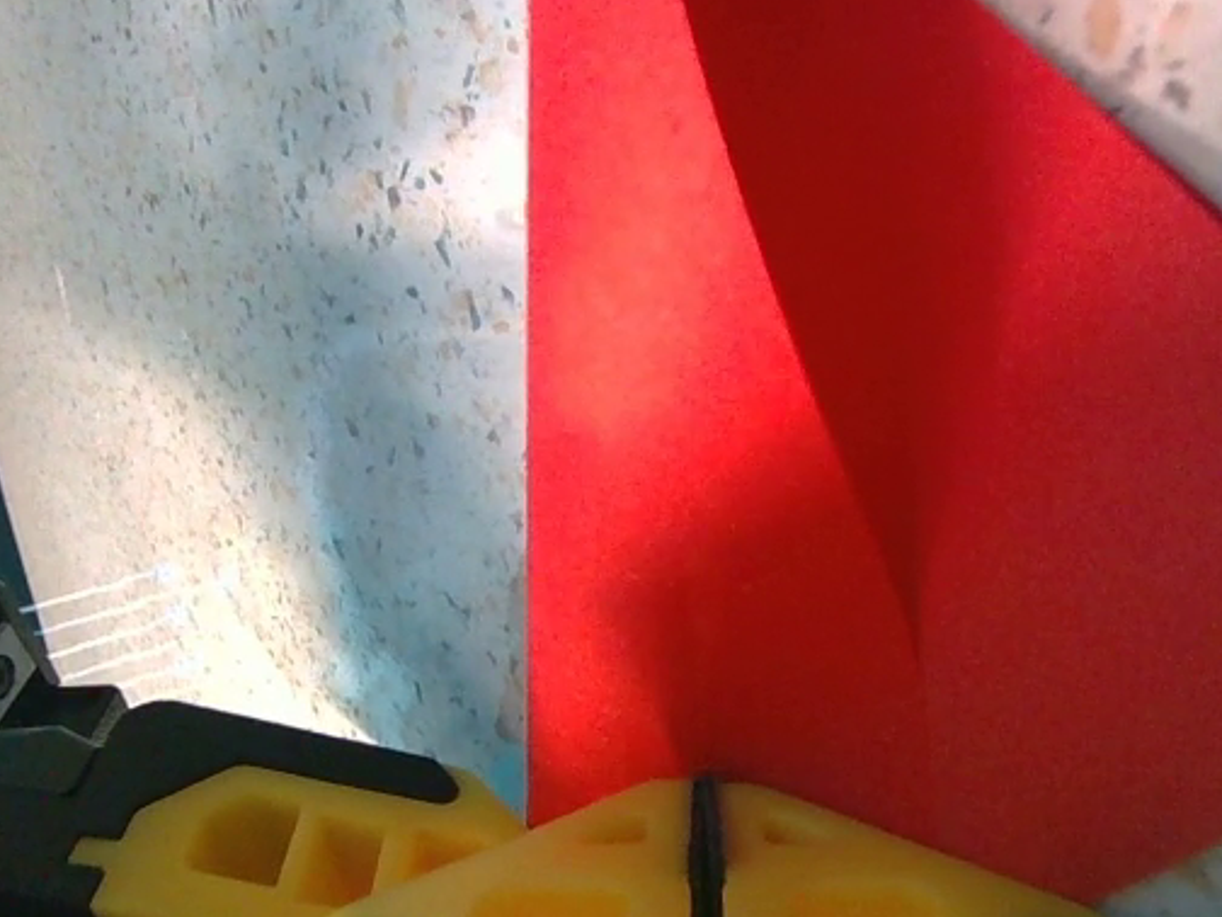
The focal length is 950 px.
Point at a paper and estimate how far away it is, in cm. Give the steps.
Location: (932, 442)
Edge pixels: (996, 18), (996, 867)
Size in pixels = 867 − 18 = 849 px
True size ≈ 5.8 cm
Depth = focal length × true size ÷ size in pixels = 950 × 5.8 ÷ 849 = 6.5 cm
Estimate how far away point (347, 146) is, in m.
0.123
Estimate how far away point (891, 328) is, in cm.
6.5
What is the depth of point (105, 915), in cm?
9.3
